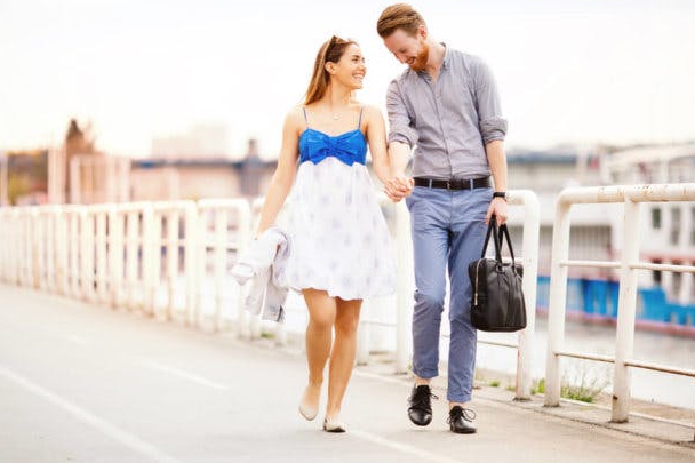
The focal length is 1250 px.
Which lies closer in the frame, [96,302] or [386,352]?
[386,352]

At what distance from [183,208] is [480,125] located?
27.1ft

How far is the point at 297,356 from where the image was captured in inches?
427

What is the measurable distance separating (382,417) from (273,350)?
4.32 meters

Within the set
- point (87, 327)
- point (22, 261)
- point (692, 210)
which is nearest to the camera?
point (87, 327)

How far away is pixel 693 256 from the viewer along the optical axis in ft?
162

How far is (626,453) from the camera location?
6056mm

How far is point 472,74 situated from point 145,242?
10.1 metres

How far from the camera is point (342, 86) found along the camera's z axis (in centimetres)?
640

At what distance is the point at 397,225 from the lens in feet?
32.1

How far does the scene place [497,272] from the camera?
630 cm

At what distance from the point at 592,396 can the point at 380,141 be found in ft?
9.01

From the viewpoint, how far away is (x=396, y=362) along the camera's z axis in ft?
31.6

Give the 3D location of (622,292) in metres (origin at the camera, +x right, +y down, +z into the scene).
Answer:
(1.56, 0.34, 7.07)

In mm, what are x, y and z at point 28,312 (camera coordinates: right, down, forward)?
(-4116, 1046, 16031)

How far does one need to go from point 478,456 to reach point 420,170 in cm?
157

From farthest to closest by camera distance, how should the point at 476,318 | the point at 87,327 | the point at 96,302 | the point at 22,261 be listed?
the point at 22,261, the point at 96,302, the point at 87,327, the point at 476,318

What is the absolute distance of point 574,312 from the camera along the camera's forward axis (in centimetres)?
5262

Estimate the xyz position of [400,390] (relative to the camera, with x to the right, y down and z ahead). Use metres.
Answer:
(0.36, 1.08, 8.50)

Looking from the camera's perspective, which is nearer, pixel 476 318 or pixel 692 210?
pixel 476 318

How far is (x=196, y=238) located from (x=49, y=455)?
832cm

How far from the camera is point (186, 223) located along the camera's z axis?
1400cm
